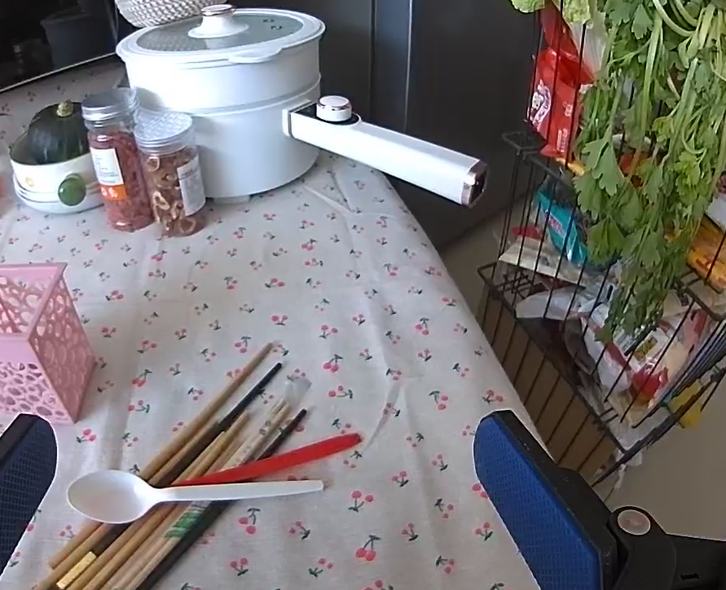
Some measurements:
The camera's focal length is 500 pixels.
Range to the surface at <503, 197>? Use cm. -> Along the camera's viewing axis, the surface at <503, 197> is 106.5 centimetres out.
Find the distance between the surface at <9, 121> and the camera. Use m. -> Measured from the camera, the surface at <9, 121> is 0.519 metres away.
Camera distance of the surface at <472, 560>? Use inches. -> The distance between the lens and the surface at <472, 560> is 10.6 inches.
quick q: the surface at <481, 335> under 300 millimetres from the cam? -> no
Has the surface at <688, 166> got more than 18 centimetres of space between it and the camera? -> yes
